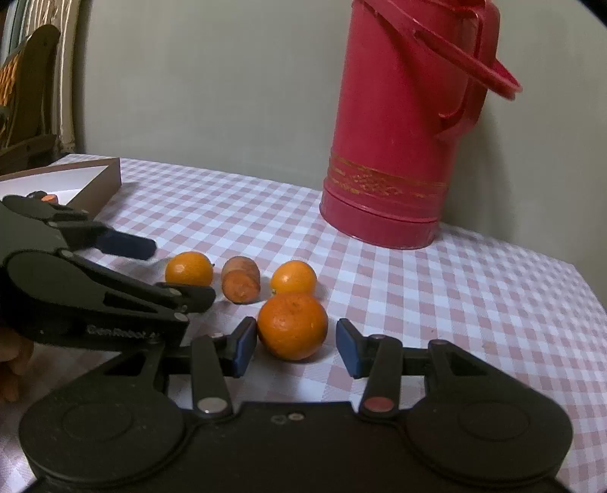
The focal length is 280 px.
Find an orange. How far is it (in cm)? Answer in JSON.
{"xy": [291, 321], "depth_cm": 13.4}
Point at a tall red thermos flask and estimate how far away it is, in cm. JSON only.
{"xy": [420, 69], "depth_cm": 19.2}
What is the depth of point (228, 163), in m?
0.478
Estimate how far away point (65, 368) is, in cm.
12.5
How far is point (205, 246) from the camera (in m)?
0.260
